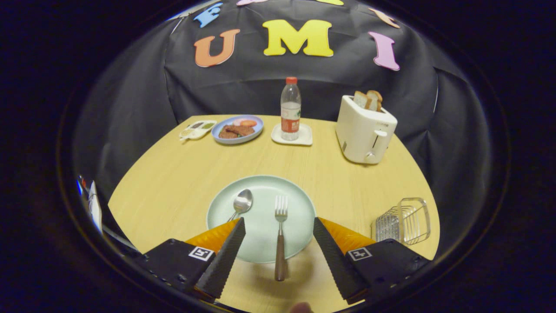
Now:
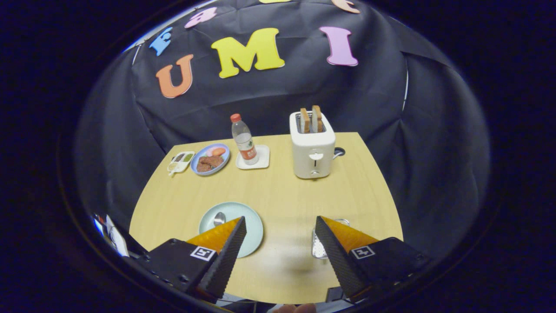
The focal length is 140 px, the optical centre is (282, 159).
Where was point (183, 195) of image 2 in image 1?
[192, 164]
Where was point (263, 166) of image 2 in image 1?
[306, 143]
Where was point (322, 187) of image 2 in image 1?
[373, 175]
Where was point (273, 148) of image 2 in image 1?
[314, 129]
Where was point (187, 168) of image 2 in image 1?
[205, 135]
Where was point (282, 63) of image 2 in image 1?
[331, 53]
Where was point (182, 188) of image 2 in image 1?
[193, 156]
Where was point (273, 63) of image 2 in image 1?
[322, 51]
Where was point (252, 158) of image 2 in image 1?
[294, 131]
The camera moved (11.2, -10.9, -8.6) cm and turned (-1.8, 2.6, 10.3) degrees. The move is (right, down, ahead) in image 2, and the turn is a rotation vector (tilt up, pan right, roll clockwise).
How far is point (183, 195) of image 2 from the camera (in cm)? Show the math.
Same point in image 1: (192, 164)
Lens distortion: too large to triangulate
Depth: about 43.5 cm
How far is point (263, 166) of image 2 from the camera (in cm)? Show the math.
Same point in image 1: (306, 143)
Lens distortion: small
Corrected for the turn = (306, 143) rotated by (1.8, -2.6, -10.3) degrees = (296, 135)
Parallax in x = 296 - 263 = 33 px
Pixels from centre = 296 - 282 = 14 px
Depth = (focal length * move right - pixels from centre * move ahead) / parallax = (140 * 11.2 - 14 * (-8.6)) / 33 = (1568 - (-120.4)) / 33 = 1688.4 / 33 = 51.2 cm
